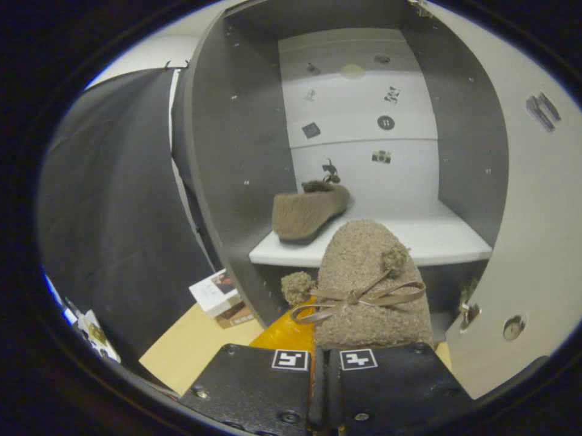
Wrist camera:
Seen from the camera, the spot at pixel <430, 192> lies at a depth of 243mm.
The depth of the spot at pixel <407, 200> is 261mm.
Between the spot at pixel <446, 188> and the spot at pixel <179, 109>, the one that lies farther from the camera is the spot at pixel <179, 109>.
The distance separating the spot at pixel <367, 202> and the spot at pixel <407, 200> is roughly 63mm.
The z-distance from the camera to the spot at pixel <367, 202> is 286mm.
The spot at pixel <439, 146> appears at a camera distance of 207mm.
